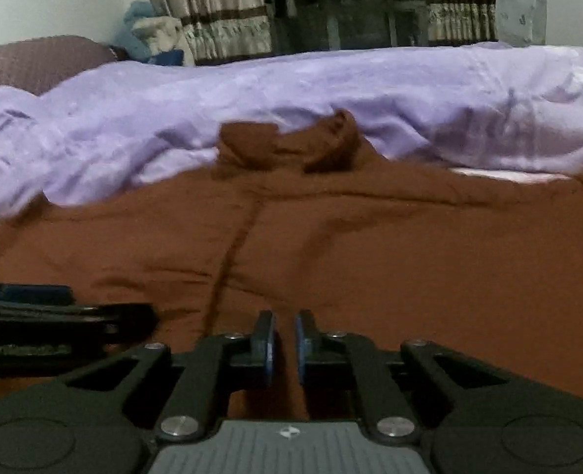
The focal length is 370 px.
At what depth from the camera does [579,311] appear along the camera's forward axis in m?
0.15

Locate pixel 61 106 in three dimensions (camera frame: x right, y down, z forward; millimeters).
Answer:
(-814, -459, 1052)

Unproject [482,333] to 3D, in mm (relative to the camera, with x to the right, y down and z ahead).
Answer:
(89, 45, 150)

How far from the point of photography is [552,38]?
5.209ft

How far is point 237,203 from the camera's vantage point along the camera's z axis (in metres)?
0.24

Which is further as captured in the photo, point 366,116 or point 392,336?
point 366,116

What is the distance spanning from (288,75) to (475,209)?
1.631ft

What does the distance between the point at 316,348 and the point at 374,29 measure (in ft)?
11.77

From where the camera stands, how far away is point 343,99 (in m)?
0.43

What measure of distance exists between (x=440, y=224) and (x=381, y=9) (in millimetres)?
3466

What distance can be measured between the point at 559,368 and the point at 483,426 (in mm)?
119

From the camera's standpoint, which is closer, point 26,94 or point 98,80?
point 26,94

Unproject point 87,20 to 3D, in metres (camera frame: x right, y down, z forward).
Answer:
(-1.409, -1.495, 1.921)

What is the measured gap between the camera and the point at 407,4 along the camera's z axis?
275.4 cm

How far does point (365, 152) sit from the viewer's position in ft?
1.23

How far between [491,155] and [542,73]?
0.27 m

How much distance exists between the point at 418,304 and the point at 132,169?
0.42 meters

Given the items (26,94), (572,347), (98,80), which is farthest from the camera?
(98,80)

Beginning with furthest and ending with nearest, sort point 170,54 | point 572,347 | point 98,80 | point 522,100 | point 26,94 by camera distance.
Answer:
point 170,54
point 98,80
point 26,94
point 522,100
point 572,347

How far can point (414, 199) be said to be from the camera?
0.731 ft

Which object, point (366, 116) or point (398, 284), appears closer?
point (398, 284)

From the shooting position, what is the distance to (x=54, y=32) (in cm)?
167.7

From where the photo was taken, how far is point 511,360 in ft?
0.45
